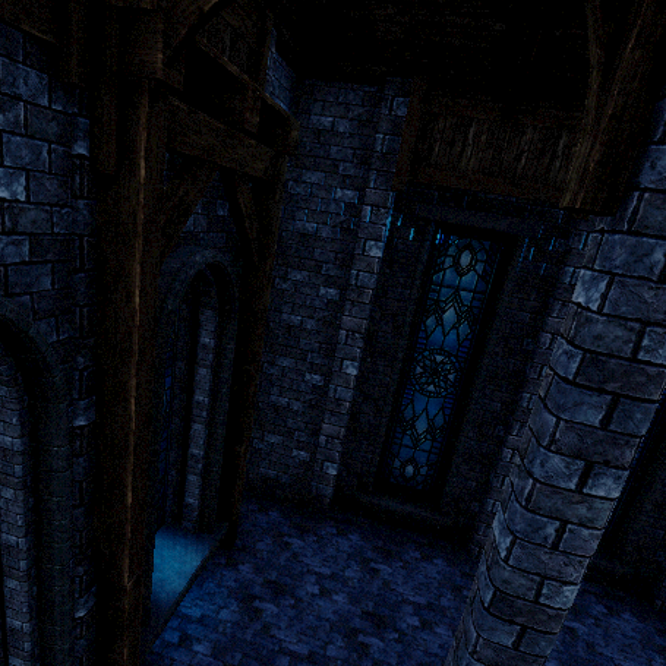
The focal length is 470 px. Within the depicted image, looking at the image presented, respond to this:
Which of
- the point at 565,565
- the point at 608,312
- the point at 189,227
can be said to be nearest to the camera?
the point at 608,312

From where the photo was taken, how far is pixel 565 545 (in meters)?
2.81

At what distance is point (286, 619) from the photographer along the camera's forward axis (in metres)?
6.05

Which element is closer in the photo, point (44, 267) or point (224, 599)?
point (44, 267)

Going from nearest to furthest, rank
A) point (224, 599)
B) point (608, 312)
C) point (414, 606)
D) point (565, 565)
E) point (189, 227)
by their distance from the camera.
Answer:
1. point (608, 312)
2. point (565, 565)
3. point (189, 227)
4. point (224, 599)
5. point (414, 606)

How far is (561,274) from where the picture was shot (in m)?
7.04

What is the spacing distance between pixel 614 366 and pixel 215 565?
247 inches

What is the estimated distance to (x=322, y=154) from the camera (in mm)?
7335

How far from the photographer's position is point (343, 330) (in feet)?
25.4

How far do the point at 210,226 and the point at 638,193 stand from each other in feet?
13.1

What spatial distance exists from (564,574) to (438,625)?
179 inches

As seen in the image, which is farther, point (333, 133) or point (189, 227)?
point (333, 133)

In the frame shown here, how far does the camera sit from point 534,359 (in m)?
7.29

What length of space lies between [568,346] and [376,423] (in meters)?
5.71

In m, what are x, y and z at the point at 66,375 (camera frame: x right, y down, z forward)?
(-1.96, 0.32, 3.31)

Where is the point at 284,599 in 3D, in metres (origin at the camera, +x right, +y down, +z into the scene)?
(-0.70, 3.85, 6.39)

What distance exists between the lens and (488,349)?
7558mm

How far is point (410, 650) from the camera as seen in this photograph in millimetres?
5973

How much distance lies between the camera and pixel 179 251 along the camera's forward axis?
15.0 ft

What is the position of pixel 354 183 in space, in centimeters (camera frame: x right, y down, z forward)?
(31, -221, 733)

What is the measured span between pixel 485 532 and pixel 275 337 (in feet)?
16.2

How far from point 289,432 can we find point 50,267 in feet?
19.4

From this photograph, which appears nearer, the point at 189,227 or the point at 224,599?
the point at 189,227
